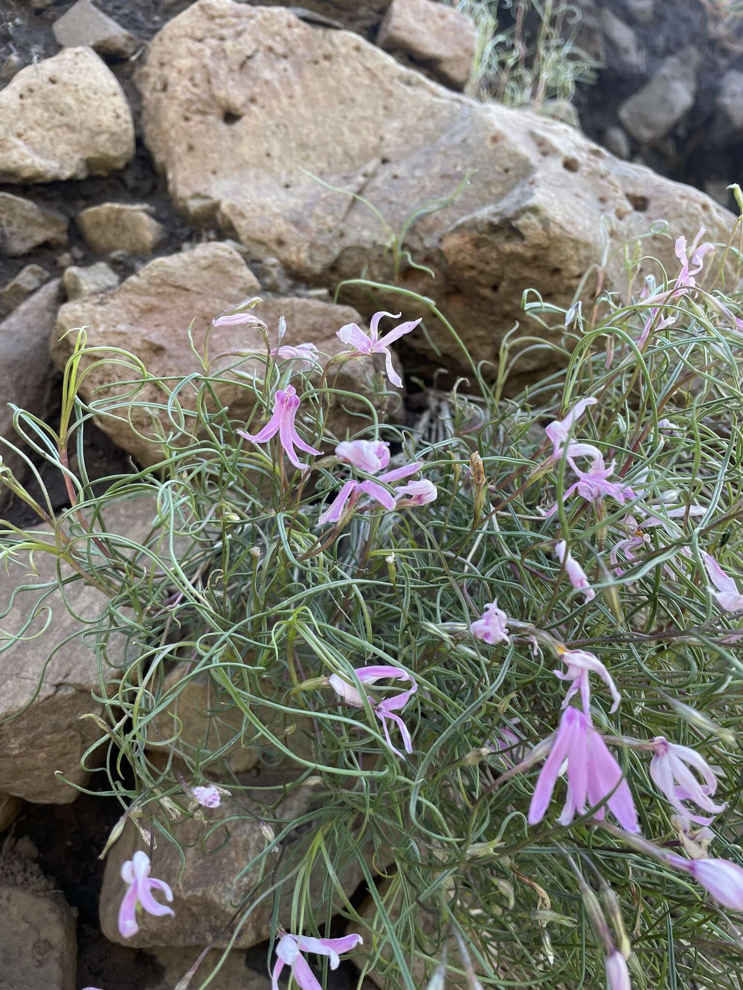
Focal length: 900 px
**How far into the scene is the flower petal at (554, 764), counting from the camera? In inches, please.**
8.6 inches.

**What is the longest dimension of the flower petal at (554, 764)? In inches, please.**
1.2 inches.

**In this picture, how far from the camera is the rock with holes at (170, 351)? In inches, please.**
15.6 inches.

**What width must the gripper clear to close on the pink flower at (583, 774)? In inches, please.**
1.2 inches.

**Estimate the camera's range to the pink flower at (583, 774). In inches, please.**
8.6 inches.

